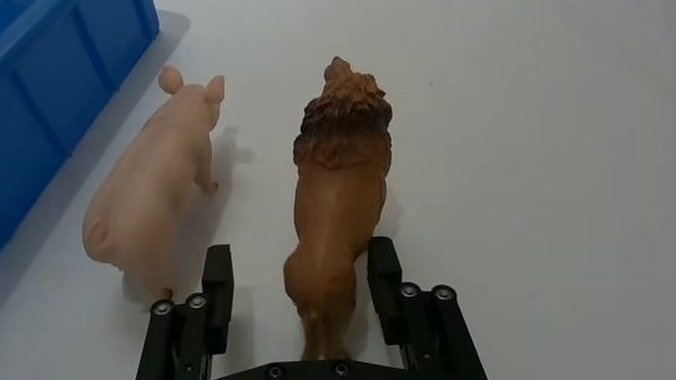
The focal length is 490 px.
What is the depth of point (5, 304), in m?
0.192
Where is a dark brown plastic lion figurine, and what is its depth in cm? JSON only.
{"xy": [341, 196], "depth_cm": 15.5}
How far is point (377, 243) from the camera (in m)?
0.165
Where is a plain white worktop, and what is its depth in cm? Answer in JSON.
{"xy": [513, 21], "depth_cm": 29.2}
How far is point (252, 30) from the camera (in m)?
0.302
